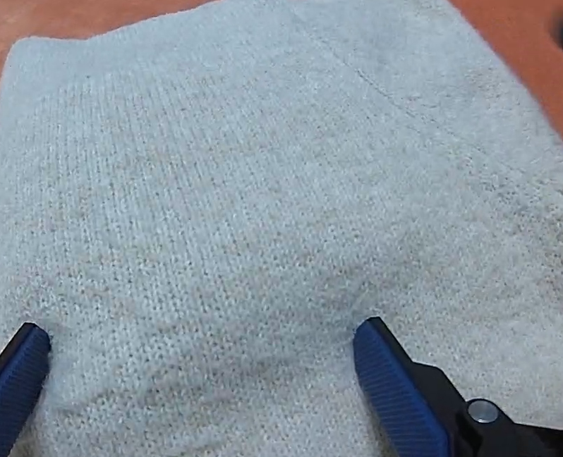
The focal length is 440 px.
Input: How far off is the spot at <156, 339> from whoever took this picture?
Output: The camera is 115 millimetres from the spot at <156, 339>.
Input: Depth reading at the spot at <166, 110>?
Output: 159 millimetres from the camera.
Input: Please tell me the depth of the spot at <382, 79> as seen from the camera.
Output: It's roughly 171 millimetres from the lens.
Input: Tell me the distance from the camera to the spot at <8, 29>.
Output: Depth: 288 millimetres.
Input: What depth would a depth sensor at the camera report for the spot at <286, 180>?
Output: Around 145 millimetres.
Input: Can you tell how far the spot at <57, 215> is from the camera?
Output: Its depth is about 134 millimetres.
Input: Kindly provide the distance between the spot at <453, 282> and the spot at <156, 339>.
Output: The distance is about 95 millimetres.
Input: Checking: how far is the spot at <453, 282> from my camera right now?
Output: Looks like 136 millimetres.
